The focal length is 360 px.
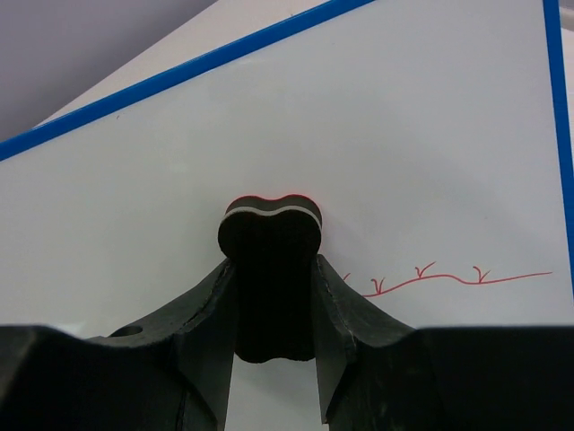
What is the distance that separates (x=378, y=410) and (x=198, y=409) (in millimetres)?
45

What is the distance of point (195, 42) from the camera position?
468mm

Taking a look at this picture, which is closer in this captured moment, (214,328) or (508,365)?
(508,365)

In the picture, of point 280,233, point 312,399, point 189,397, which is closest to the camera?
point 189,397

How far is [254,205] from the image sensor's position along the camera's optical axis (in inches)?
5.29

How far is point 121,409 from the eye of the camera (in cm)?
5.1

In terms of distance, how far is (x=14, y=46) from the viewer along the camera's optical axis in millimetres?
429

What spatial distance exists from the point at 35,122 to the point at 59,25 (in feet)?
0.448

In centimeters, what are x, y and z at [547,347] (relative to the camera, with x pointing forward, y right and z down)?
(3.3, 2.4, 1.2)

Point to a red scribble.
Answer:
(448,277)

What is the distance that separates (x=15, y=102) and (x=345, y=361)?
1.890 feet

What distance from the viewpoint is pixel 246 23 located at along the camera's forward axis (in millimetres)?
463

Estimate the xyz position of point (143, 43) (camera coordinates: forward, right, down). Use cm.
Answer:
(51.5, -21.4, -25.6)

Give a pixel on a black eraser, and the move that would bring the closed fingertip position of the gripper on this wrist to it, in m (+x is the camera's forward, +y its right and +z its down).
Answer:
[270, 225], offset (-0.020, -0.001, -0.016)

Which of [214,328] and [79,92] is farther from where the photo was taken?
[79,92]

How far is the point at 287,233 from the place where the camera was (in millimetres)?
130

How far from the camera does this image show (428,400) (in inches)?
1.42

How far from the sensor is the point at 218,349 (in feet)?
0.338

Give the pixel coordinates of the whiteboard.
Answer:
(404, 135)
